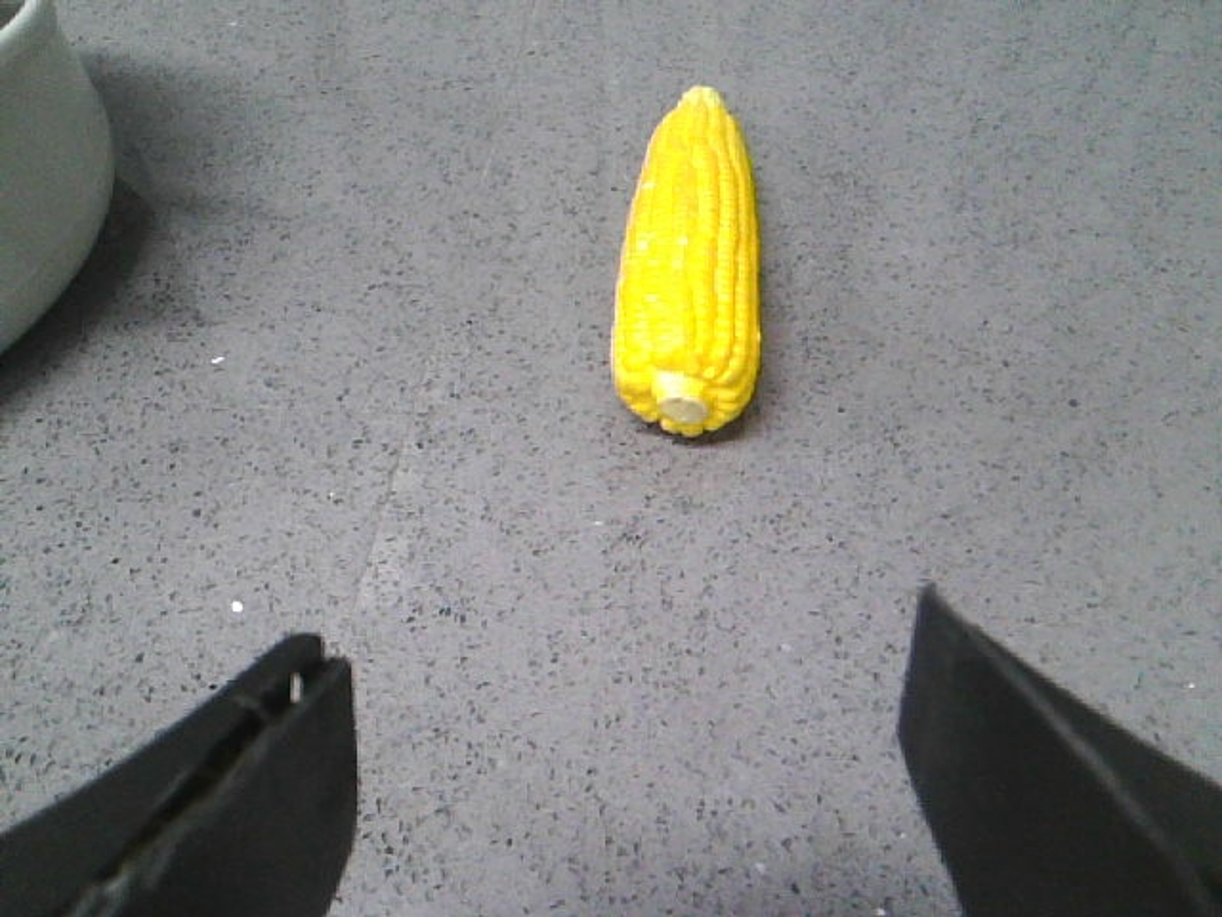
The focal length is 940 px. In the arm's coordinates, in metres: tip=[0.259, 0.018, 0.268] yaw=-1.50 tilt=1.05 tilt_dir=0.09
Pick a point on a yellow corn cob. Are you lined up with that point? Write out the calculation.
Yellow corn cob: pixel (684, 339)
Going straight down, the gripper lands: below the image
Offset right in the image: about 0.018 m
Offset up in the image: about 0.167 m
Image right, in the arm's axes = (cos(yaw), sin(yaw)) = (cos(-1.50), sin(-1.50)) = (0.071, -0.997)
Image up, in the arm's axes = (-sin(yaw), cos(yaw)) = (0.997, 0.071)
Move = offset right * image right + offset up * image up = 0.018 * (0.071, -0.997) + 0.167 * (0.997, 0.071) = (0.168, -0.006) m
New position = tip + move = (0.259, 0.018) + (0.168, -0.006) = (0.427, 0.012) m
Distance to move = sqrt(0.168^2 + (-0.006)^2) = 0.168 m
Lined up (within 0.02 m)? 0.168 >= 0.02, so no
